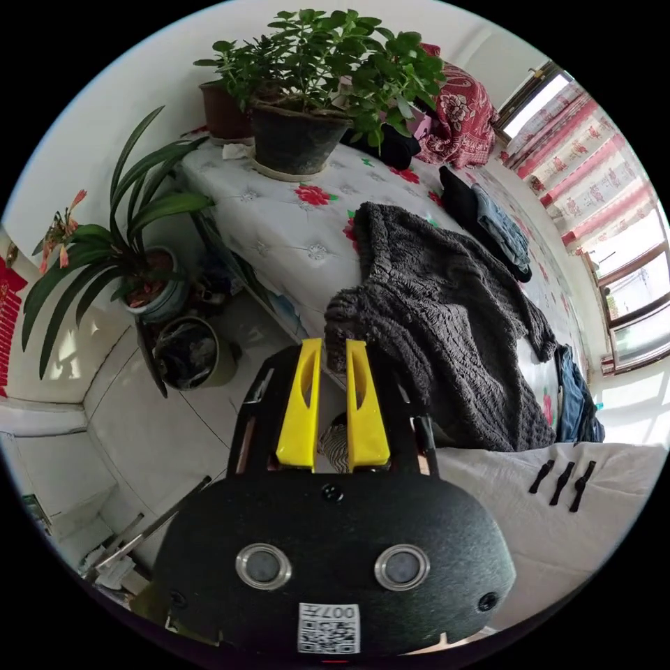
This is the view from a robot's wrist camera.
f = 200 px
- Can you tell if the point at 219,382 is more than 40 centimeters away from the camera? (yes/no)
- yes
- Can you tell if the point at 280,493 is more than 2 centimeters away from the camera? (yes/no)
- yes
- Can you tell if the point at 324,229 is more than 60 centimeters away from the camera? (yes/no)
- no
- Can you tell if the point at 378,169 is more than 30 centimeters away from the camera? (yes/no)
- yes
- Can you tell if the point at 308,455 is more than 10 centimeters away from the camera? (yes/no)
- no
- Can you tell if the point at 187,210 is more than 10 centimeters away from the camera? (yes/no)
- yes
